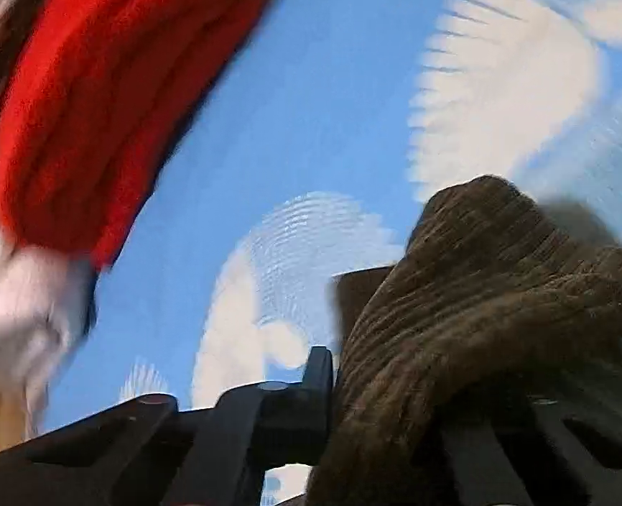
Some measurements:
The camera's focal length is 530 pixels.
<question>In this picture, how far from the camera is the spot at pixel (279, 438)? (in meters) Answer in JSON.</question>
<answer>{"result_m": 0.091}</answer>
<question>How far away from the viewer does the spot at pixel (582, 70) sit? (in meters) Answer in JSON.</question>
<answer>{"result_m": 0.194}</answer>
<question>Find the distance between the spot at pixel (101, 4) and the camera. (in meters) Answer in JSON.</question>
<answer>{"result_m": 0.516}</answer>
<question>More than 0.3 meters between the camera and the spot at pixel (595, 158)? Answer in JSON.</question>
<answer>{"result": false}</answer>
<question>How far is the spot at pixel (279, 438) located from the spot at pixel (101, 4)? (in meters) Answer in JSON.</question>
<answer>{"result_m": 0.571}</answer>
